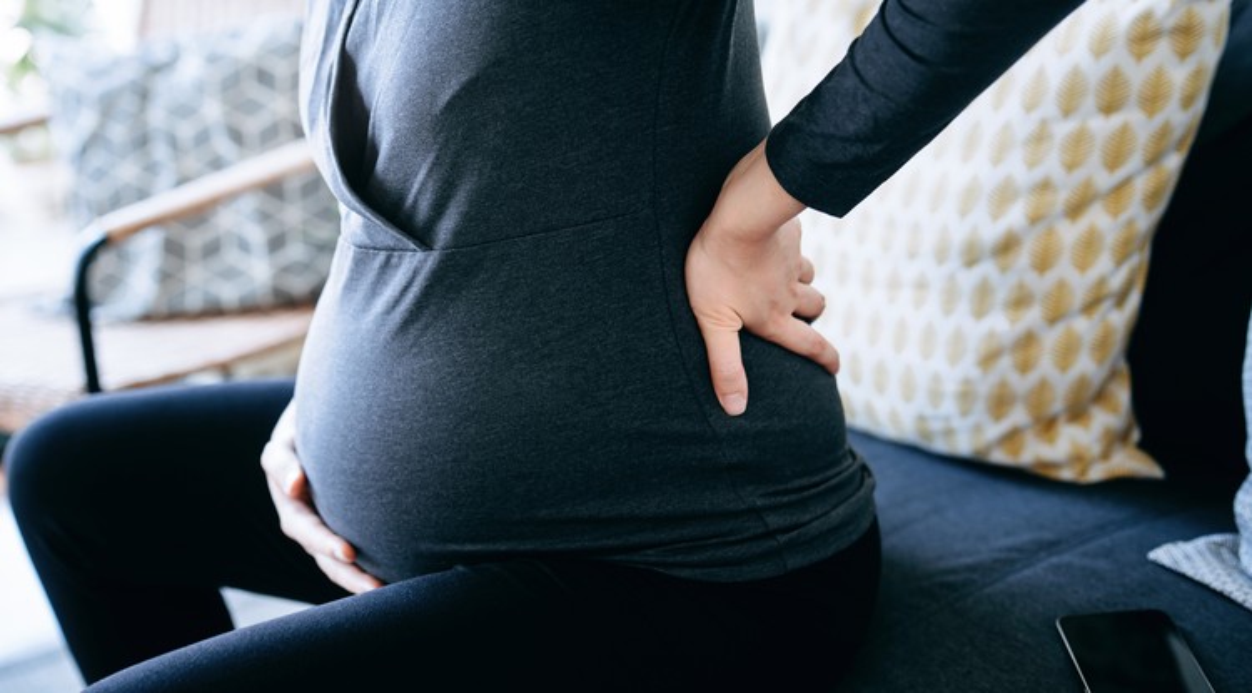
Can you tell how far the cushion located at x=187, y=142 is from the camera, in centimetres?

179.1 centimetres.

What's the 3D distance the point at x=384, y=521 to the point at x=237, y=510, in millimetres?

219 millimetres.

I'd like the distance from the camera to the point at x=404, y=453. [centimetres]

79.1 centimetres.

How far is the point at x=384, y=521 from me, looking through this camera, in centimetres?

81.7 centimetres.

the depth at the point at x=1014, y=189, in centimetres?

99.1 centimetres.

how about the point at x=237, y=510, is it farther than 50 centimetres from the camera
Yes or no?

Yes.

